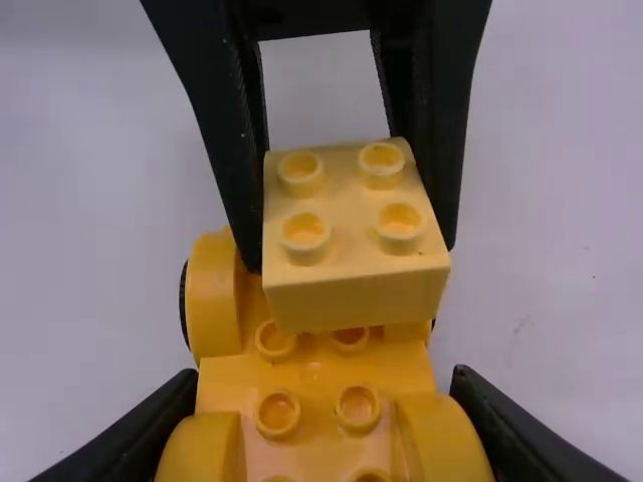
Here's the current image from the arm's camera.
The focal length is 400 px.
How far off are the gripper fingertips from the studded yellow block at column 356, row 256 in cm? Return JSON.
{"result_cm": 4.1}
